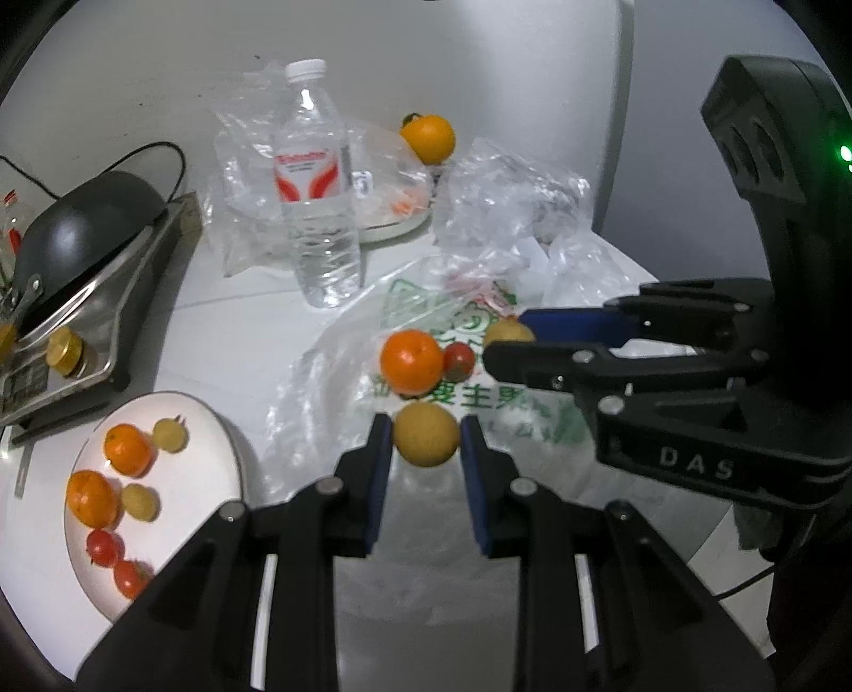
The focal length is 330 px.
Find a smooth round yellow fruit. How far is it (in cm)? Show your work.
Location: (427, 433)
Edge pixels: (426, 402), (426, 467)
Apparent span = 467 - 402 = 65 px
Physical span ≈ 2.4 cm
Distance from the camera = focal length · physical span / apparent span = 330 · 2.4 / 65 = 12.2 cm
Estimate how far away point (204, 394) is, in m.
0.226
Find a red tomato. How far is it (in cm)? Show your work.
Location: (459, 359)
Edge pixels: (459, 342), (459, 381)
Apparent span = 381 - 342 = 39 px
Physical span ≈ 2.9 cm
Distance from the camera = focal length · physical span / apparent span = 330 · 2.9 / 39 = 24.5 cm
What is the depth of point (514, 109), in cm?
55.4
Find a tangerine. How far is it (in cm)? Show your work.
Location: (412, 356)
Edge pixels: (379, 363), (443, 363)
Apparent span = 443 - 379 = 64 px
Physical span ≈ 4.2 cm
Distance from the camera = focal length · physical span / apparent span = 330 · 4.2 / 64 = 21.7 cm
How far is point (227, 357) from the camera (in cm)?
25.6
